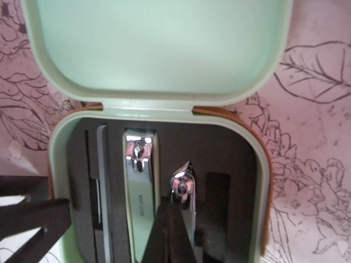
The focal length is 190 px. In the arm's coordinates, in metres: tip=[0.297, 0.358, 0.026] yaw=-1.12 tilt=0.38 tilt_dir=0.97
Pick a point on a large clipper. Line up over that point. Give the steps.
Large clipper: pixel (141, 176)
Going straight down, the gripper lands at: (174, 197)
Offset right in the image ≈ -0.014 m
Offset up in the image ≈ 0.020 m
Image right, in the arm's axes = (cos(yaw), sin(yaw)) = (cos(-1.12), sin(-1.12)) = (0.436, -0.900)
Image up, in the arm's axes = (-sin(yaw), cos(yaw)) = (0.900, 0.436)
Move = offset right * image right + offset up * image up = -0.014 * (0.436, -0.900) + 0.020 * (0.900, 0.436) = (0.012, 0.021) m
Target = tip + move = (0.297, 0.358) + (0.012, 0.021) = (0.309, 0.379) m
Length of the move = sqrt(0.012^2 + 0.021^2) = 0.024 m
Lined up to begin with (within 0.02 m)? 0.024 >= 0.02, so no
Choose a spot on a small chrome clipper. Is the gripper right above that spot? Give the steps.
Small chrome clipper: pixel (183, 185)
Going straight down, the gripper lands at: (174, 197)
Offset right in the image ≈ 0.008 m
Offset up in the image ≈ 0.016 m
Image right, in the arm's axes = (cos(yaw), sin(yaw)) = (cos(-1.12), sin(-1.12)) = (0.436, -0.900)
Image up, in the arm's axes = (-sin(yaw), cos(yaw)) = (0.900, 0.436)
Move = offset right * image right + offset up * image up = 0.008 * (0.436, -0.900) + 0.016 * (0.900, 0.436) = (0.018, 0.000) m
Target = tip + move = (0.297, 0.358) + (0.018, 0.000) = (0.315, 0.358) m
Length of the move = sqrt(0.018^2 + 0.000^2) = 0.018 m
Lined up (within 0.02 m)? 0.018 < 0.02, so yes
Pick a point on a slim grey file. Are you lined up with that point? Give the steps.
Slim grey file: pixel (103, 176)
Going straight down, the gripper lands at: (174, 197)
Offset right in the image ≈ -0.035 m
Offset up in the image ≈ 0.017 m
Image right, in the arm's axes = (cos(yaw), sin(yaw)) = (cos(-1.12), sin(-1.12)) = (0.436, -0.900)
Image up, in the arm's axes = (-sin(yaw), cos(yaw)) = (0.900, 0.436)
Move = offset right * image right + offset up * image up = -0.035 * (0.436, -0.900) + 0.017 * (0.900, 0.436) = (0.000, 0.039) m
Target = tip + move = (0.297, 0.358) + (0.000, 0.039) = (0.297, 0.397) m
Length of the move = sqrt(0.000^2 + 0.039^2) = 0.039 m
Lined up (within 0.02 m)? 0.039 >= 0.02, so no
